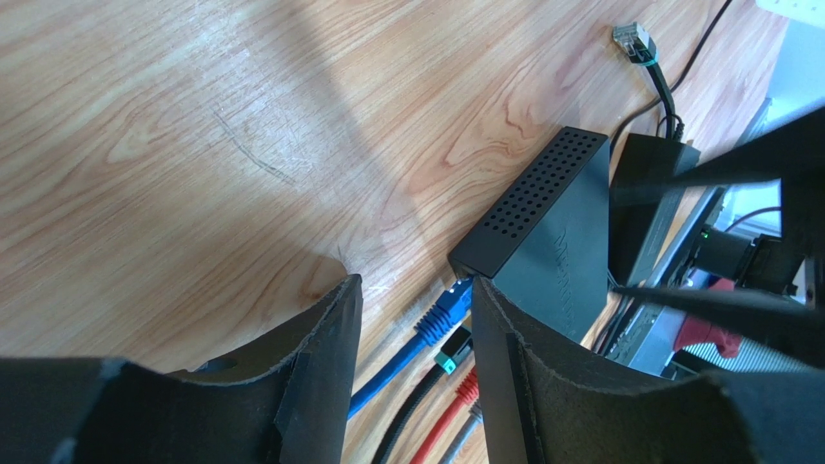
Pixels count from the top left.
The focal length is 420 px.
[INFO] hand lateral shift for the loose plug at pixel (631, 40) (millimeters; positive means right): 113
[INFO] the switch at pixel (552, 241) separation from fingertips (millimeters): 86
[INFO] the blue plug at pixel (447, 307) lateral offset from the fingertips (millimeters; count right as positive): 13
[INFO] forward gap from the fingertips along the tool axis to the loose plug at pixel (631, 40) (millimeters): 141
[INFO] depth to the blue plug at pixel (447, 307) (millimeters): 176
